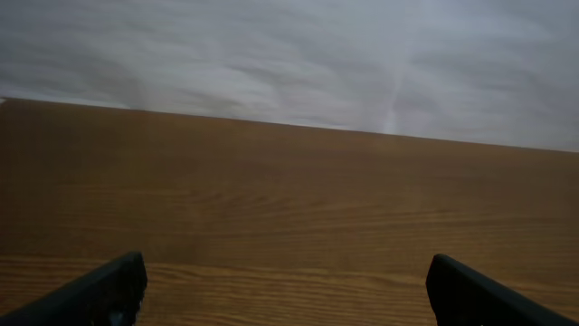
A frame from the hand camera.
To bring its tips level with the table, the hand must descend 0.17 meters.
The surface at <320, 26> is 0.20 meters above the table.
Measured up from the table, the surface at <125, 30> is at 0.15 meters.
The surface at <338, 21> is 0.21 meters above the table.
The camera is 0.25 meters above the table.
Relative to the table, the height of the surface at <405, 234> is 0.00 meters.
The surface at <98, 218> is 0.00 meters above the table.
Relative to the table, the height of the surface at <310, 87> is 0.08 meters.
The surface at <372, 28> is 0.21 meters above the table.
